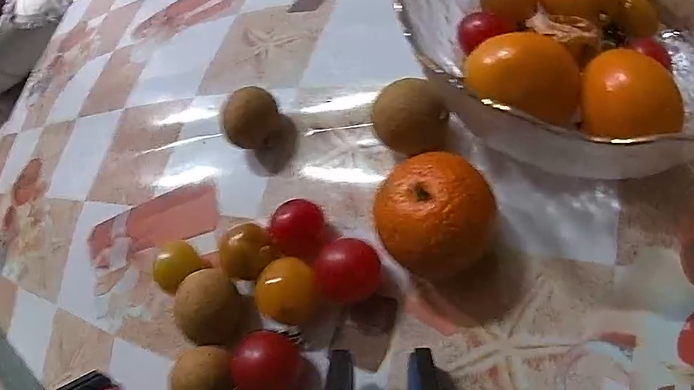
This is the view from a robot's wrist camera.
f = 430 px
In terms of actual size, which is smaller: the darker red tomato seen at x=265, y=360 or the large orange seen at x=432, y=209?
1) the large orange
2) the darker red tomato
2
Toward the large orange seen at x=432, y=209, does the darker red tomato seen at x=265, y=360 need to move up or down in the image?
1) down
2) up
2
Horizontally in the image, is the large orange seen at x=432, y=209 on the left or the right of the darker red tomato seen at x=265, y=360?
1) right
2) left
1
